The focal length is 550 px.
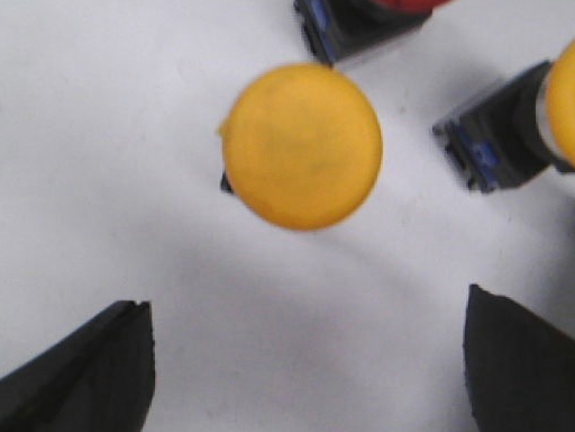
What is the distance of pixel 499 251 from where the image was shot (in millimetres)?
217

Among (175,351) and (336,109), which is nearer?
(336,109)

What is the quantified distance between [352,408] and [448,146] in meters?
0.106

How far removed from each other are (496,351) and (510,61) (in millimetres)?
152

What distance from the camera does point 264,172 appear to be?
0.418ft

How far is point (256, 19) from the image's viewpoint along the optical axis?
0.204 m

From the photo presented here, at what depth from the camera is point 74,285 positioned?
0.197 m

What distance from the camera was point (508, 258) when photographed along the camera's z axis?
21.7 centimetres

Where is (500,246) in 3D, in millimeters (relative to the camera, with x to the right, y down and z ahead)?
(84, 12, 217)

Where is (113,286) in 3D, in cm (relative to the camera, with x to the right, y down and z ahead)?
(-6.1, 2.5, 19.8)

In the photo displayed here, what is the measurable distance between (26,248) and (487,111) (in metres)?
0.161

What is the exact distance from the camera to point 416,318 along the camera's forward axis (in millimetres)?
213

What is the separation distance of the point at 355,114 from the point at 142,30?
0.344 feet

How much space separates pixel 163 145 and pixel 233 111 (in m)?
0.077

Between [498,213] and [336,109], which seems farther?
[498,213]

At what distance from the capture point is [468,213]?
0.707 feet

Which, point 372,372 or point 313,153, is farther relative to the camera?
point 372,372

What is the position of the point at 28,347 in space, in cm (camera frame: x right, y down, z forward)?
(-8.8, 4.5, 19.5)

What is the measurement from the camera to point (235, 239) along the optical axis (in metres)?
0.204

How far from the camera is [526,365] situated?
9.1cm

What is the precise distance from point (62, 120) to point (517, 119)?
151 mm
